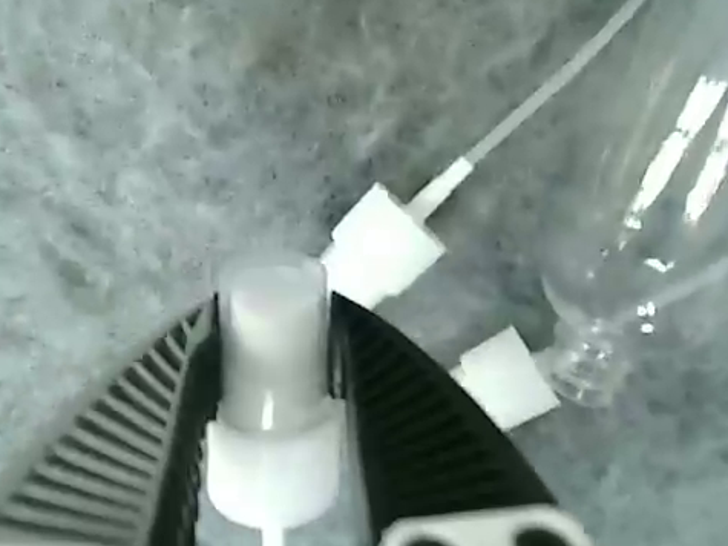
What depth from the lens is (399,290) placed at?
0.167 metres

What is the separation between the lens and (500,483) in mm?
88

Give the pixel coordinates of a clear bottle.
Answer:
(682, 163)

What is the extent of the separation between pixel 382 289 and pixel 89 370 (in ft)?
0.283

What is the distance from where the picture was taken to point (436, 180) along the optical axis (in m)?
0.168

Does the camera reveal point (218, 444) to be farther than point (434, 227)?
No

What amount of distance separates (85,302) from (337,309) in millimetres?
85

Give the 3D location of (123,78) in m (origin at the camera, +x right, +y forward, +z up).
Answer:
(-0.055, 0.154, 0.045)

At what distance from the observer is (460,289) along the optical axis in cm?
18.2

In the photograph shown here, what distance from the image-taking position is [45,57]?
0.152 meters

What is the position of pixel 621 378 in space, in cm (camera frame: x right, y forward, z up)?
(7.0, 19.6, -2.8)

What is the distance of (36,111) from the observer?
0.156 m

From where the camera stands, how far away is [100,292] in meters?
0.177

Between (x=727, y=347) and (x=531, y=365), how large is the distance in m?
0.059

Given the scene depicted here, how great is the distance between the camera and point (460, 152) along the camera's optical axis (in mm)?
166

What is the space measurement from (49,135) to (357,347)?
0.315 feet
